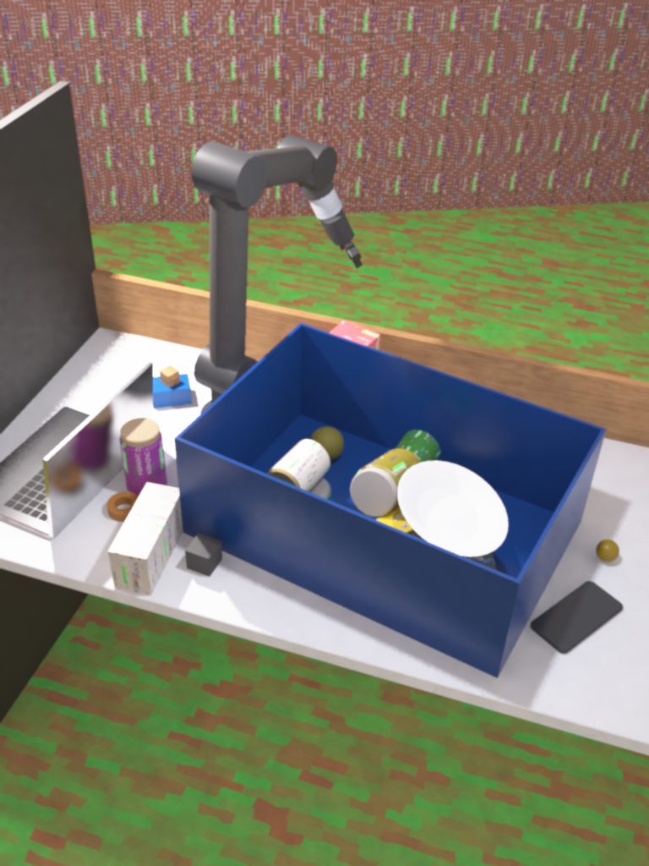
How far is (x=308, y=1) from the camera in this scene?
352.9 centimetres

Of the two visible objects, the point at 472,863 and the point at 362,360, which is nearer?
the point at 362,360

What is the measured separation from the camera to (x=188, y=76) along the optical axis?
3.643 meters

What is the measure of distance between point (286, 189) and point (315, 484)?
2.464 m

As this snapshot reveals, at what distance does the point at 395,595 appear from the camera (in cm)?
152.5

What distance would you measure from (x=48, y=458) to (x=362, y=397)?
1.998 feet

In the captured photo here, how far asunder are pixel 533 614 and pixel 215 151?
3.048 feet

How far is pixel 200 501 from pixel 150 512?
8.6 cm

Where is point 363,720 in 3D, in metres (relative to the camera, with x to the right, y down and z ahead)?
(0.089, 0.653, 2.219)

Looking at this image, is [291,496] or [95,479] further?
[95,479]

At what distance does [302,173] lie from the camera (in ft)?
6.168

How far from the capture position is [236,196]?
5.279 feet

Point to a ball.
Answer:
[608,550]

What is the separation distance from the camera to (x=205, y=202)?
3977 millimetres

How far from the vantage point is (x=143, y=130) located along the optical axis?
3.752 m

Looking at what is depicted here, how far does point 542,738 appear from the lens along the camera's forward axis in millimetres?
2193

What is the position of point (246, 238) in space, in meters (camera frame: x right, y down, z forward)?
(-0.137, -0.339, 1.704)

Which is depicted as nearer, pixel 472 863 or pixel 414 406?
pixel 414 406
